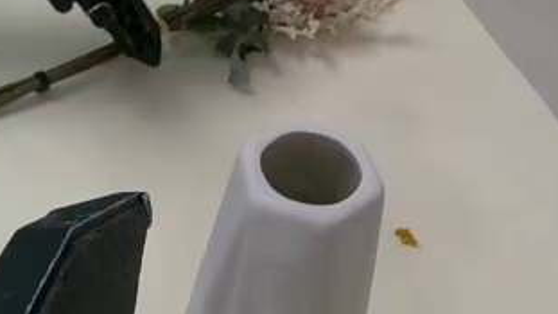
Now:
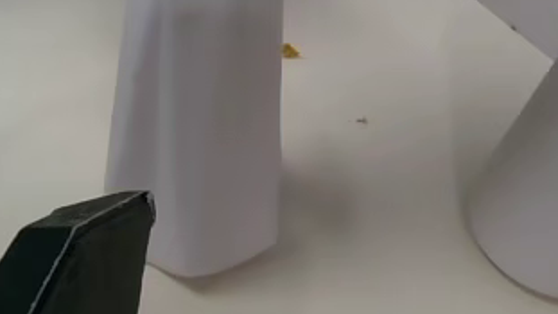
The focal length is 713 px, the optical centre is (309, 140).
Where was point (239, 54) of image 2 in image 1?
[316, 300]
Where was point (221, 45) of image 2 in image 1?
[298, 290]
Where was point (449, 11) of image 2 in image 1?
out of view
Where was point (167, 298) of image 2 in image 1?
out of view
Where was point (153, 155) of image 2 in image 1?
out of view
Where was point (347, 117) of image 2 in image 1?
out of view
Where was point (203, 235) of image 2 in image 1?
out of view
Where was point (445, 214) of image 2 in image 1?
out of view
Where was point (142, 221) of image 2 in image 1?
on the gripper
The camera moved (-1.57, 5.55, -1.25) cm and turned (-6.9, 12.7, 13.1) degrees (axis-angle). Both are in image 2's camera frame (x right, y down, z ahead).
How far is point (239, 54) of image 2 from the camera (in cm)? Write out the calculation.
Match in image 1: (316, 300)
Lens distortion: small
Corrected for the turn = (316, 300) rotated by (6.9, -12.7, -13.1) degrees = (185, 226)
Parallax in y = 226 - 54 = 172 px
Pixels from centre = 226 - 140 = 86 px
Depth = (focal length × move down - pixels from centre × move ahead) / parallax = (713 × 5.55 - 86 × (-1.25)) / 172 = (3957.15 - (-107.5)) / 172 = 4064.65 / 172 = 23.6 cm
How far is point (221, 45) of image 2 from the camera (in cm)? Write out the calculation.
Match in image 1: (298, 290)
Lens distortion: small
Corrected for the turn = (298, 290) rotated by (6.9, -12.7, -13.1) degrees = (165, 222)
Parallax in y = 222 - 45 = 177 px
Pixels from centre = 222 - 140 = 82 px
Depth = (focal length × move down - pixels from centre × move ahead) / parallax = (713 × 5.55 - 82 × (-1.25)) / 177 = (3957.15 - (-102.5)) / 177 = 4059.65 / 177 = 22.9 cm
